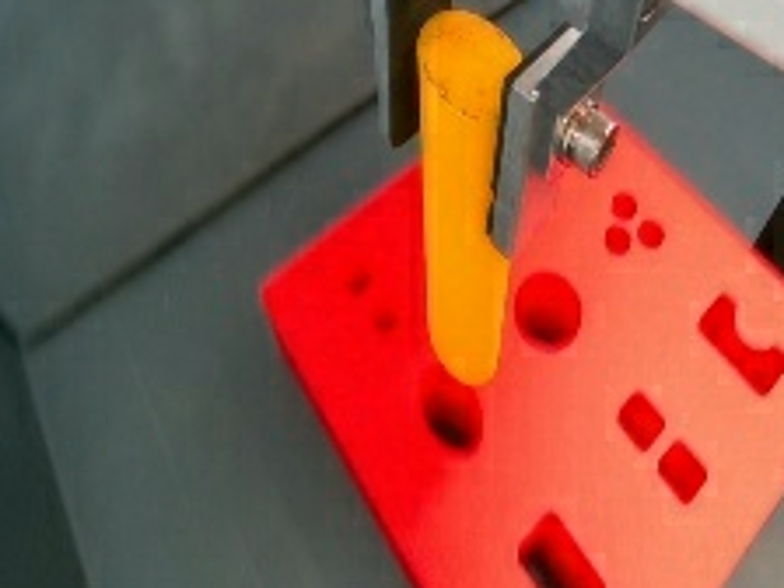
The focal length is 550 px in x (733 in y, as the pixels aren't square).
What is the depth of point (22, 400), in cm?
32.0
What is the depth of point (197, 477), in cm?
31.0
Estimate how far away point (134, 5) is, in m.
0.35
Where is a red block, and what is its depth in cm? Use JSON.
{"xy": [568, 519], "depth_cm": 24.9}
